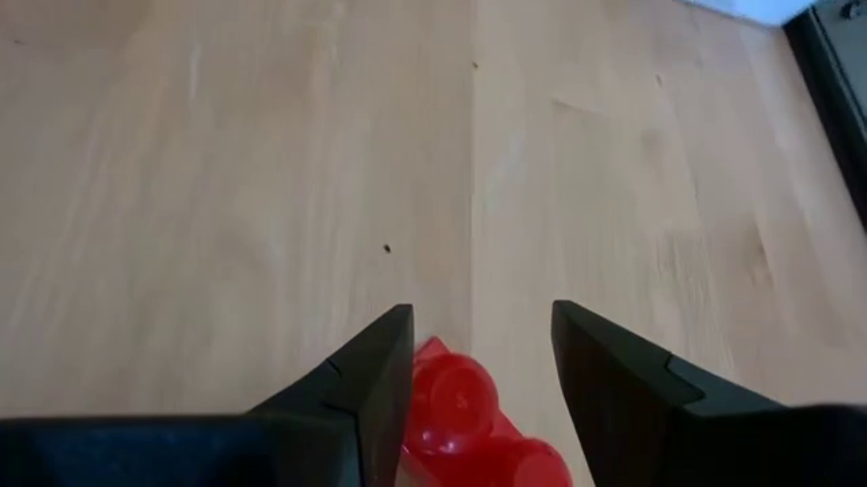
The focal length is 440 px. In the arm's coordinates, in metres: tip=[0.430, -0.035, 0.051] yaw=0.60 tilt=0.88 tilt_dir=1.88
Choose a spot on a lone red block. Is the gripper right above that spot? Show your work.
Lone red block: pixel (461, 407)
Where the gripper would land: (446, 343)
Error right in the image ≈ 0.003 m
Error up in the image ≈ -0.018 m
Image right, in the arm's axes = (cos(yaw), sin(yaw)) = (cos(0.60), sin(0.60)) = (0.825, 0.565)
Image up, in the arm's axes = (-sin(yaw), cos(yaw)) = (-0.565, 0.825)
Move = error right × image right + error up × image up = 0.003 × (0.825, 0.565) + (-0.018) × (-0.565, 0.825) = (0.013, -0.013) m
Target = tip + move = (0.430, -0.035) + (0.013, -0.013) = (0.443, -0.048) m
Distance to move = √(0.013² + (-0.013)²) = 0.018 m
Lined up (within 0.02 m)? 0.018 < 0.02, so yes
